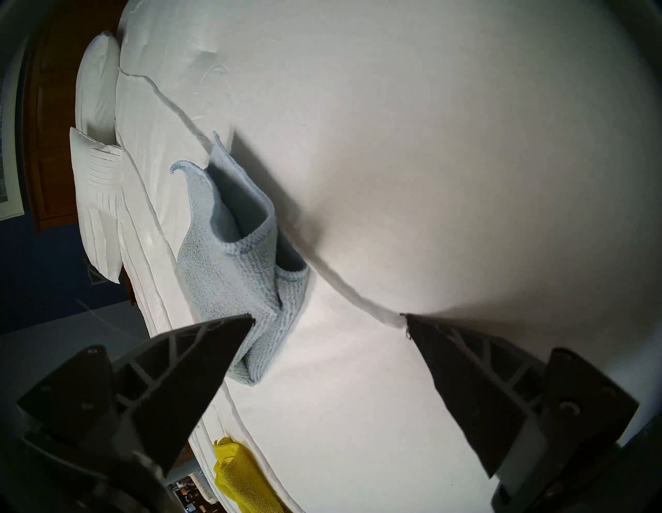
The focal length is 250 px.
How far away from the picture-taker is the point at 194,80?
234 millimetres

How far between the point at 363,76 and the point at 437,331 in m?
0.100

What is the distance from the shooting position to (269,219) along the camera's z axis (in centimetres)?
12.9

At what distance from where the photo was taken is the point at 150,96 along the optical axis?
1.243ft

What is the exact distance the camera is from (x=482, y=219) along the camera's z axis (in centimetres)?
7.4

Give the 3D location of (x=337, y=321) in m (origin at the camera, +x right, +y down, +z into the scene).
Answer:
(0.005, 0.035, 0.125)

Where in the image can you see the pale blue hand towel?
(228, 271)

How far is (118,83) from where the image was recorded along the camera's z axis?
0.743 meters

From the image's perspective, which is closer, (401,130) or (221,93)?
(401,130)

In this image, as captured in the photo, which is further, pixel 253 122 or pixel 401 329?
pixel 253 122

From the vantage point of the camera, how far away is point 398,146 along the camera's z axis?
0.089 m

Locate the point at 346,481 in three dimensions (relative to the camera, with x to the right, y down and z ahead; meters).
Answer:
(0.012, 0.150, 0.141)

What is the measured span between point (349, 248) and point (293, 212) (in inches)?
1.66

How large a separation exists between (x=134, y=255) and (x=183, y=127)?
76.9 cm

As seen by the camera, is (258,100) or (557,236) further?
(258,100)

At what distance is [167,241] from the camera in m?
0.391

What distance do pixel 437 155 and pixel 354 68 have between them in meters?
0.053

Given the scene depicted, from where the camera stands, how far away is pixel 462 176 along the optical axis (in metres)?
0.076
